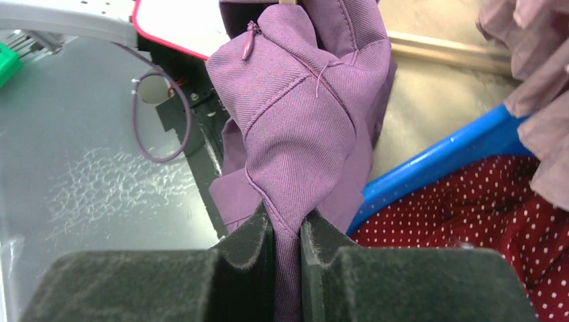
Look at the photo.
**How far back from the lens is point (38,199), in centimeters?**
56.4 centimeters

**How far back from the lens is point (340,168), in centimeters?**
11.7 centimeters

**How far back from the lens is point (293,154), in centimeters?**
10.6 centimeters

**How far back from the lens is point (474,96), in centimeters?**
45.9 centimeters

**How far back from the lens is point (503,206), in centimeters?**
35.9 centimeters

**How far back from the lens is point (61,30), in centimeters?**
42.6 centimeters

